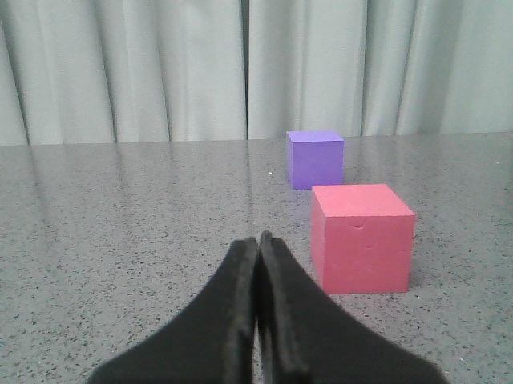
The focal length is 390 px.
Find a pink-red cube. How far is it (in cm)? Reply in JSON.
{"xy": [362, 223], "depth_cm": 25.6}
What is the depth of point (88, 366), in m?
0.22
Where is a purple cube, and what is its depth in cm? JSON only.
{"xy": [314, 151], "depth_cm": 45.5}
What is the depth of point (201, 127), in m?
0.72
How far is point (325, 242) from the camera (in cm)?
26.1
